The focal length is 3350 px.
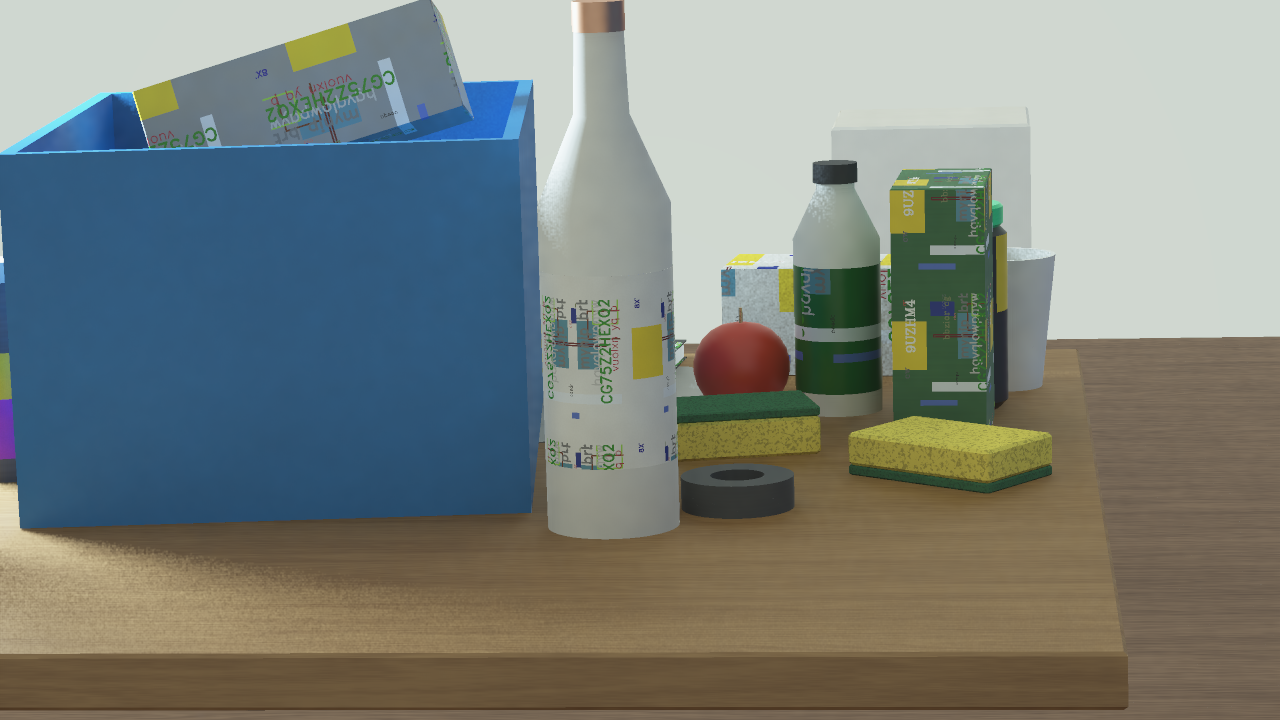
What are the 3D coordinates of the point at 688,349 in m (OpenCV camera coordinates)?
(0.098, -0.021, 6.739)

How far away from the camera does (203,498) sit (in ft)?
6.43

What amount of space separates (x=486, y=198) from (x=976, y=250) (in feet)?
1.12

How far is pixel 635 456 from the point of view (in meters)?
1.89

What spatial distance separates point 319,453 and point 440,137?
42.0cm

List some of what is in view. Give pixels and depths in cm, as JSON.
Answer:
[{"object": "box", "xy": [319, 88], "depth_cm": 213.6}]

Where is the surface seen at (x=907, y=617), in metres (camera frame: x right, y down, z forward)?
(0.135, 0.130, 1.694)

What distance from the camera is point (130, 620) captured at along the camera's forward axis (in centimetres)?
173.5

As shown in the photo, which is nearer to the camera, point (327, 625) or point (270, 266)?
point (327, 625)

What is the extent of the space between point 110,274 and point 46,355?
0.06 meters

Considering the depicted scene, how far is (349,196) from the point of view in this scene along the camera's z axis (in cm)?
193.0

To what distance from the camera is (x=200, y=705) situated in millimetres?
1667

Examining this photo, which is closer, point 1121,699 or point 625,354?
point 1121,699

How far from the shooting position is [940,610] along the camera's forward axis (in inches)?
67.17

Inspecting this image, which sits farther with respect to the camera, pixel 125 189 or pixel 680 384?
pixel 680 384

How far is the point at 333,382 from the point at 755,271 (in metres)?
0.52

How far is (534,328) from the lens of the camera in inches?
84.81

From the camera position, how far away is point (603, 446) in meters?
1.88
